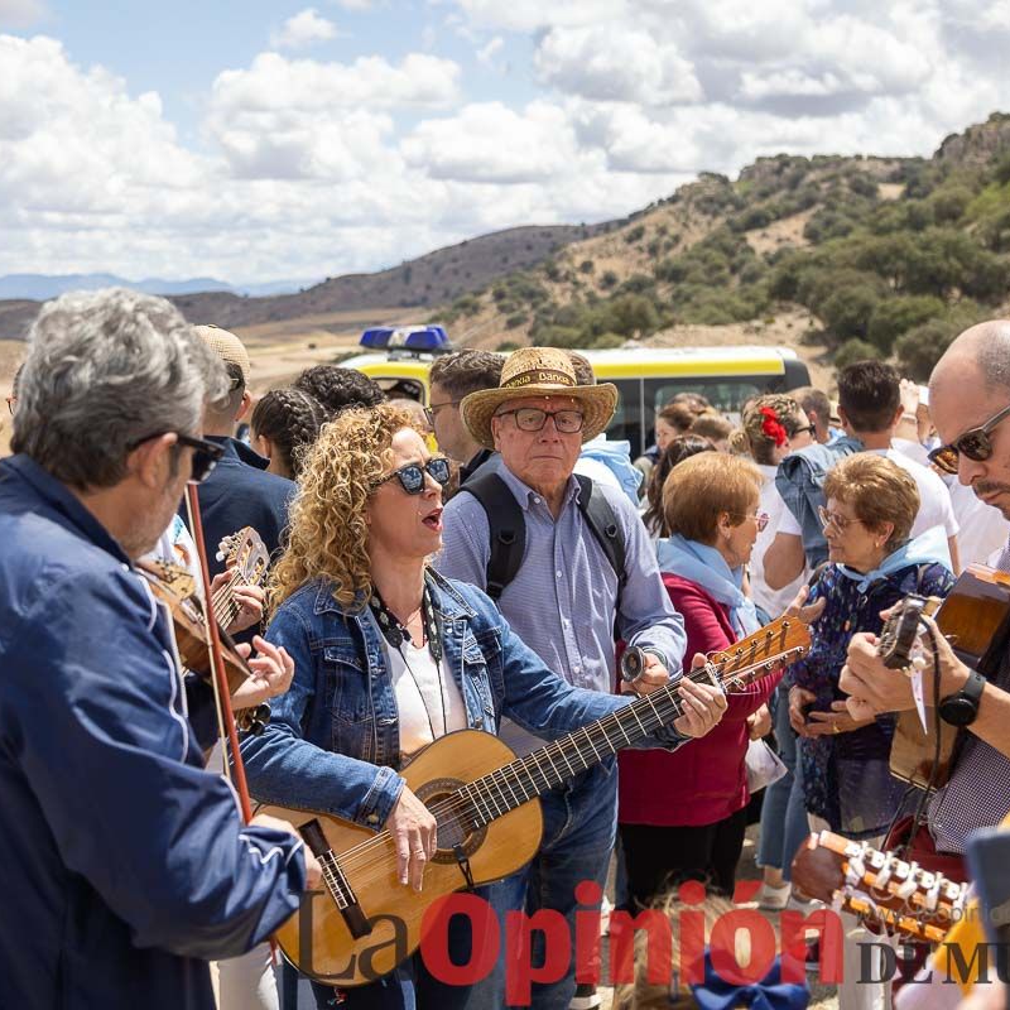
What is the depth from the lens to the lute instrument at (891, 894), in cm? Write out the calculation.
Opposite edges: (796, 855), (958, 920)
Physical span parallel to the image plane ≈ 33.4 cm
Apparent span = √((958 − 796)² + (920 − 855)²) = 175 px
Focal length ≈ 1300 px
Distance = focal length × physical span ÷ apparent span = 1300 × 33.4 ÷ 175 = 248.1 cm
